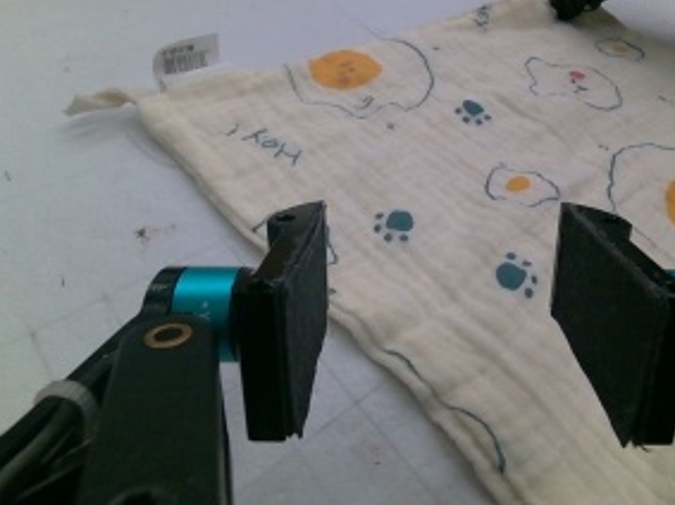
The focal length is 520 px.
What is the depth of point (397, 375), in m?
0.149
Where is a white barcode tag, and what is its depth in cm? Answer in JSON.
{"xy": [189, 55], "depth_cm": 24.3}
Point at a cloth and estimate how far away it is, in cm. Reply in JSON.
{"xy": [490, 117], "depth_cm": 24.8}
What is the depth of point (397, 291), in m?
0.170
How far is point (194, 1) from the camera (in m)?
0.293
